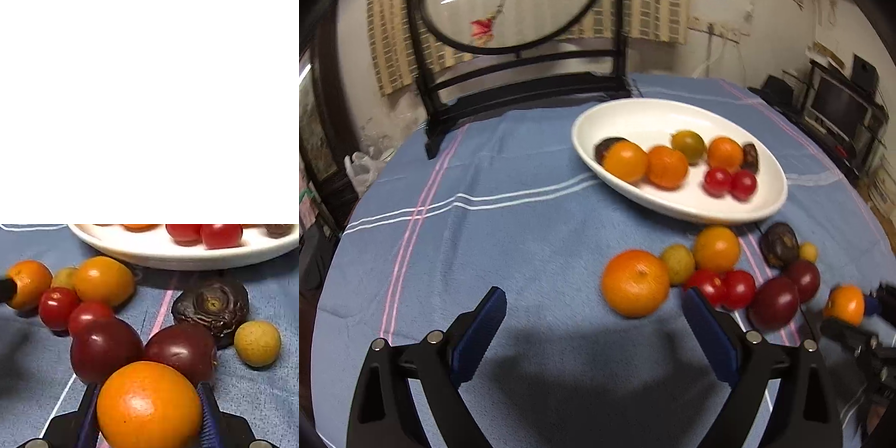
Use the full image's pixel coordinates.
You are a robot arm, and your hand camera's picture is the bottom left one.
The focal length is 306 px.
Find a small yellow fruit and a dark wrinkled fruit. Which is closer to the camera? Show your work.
Small yellow fruit: at (257, 343), depth ≈ 15.0 cm
Dark wrinkled fruit: at (211, 303), depth ≈ 17.4 cm
Depths: 15.0 < 17.4
Answer: small yellow fruit
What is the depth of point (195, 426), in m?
0.10
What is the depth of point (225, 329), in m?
0.17
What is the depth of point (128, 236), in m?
0.26
